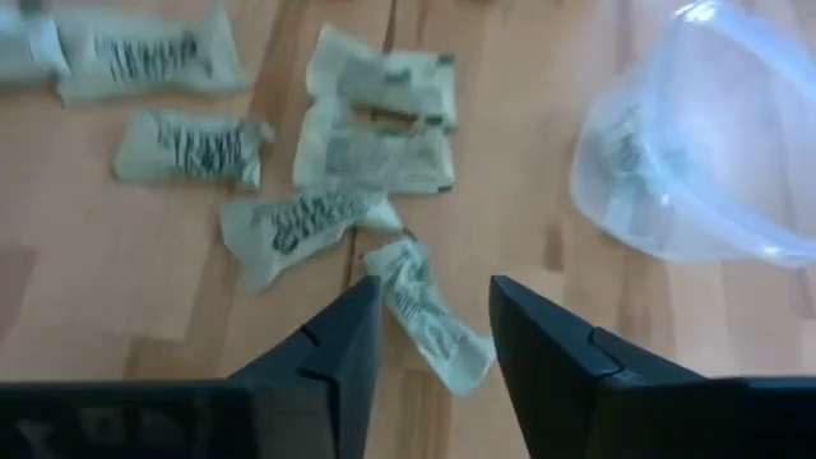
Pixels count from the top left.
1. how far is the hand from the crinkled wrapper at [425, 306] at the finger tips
2.8 centimeters
